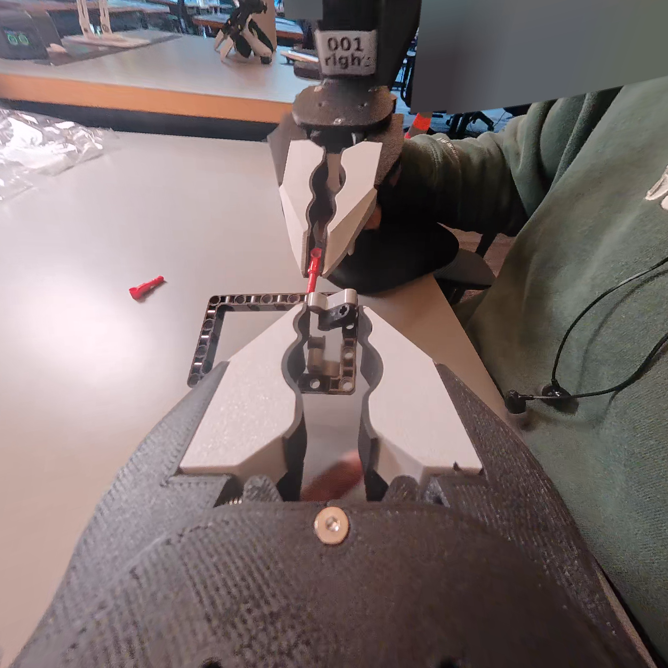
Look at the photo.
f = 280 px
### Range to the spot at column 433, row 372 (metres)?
Roughly 0.091 metres.

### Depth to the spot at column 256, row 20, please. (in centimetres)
Roughly 86.6 centimetres.

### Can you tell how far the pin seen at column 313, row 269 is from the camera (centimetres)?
Roughly 16.4 centimetres.

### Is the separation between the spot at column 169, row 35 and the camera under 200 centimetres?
Yes.

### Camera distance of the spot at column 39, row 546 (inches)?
Roughly 5.2 inches.

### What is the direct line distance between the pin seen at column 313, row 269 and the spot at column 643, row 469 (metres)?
Roughly 0.186 metres.

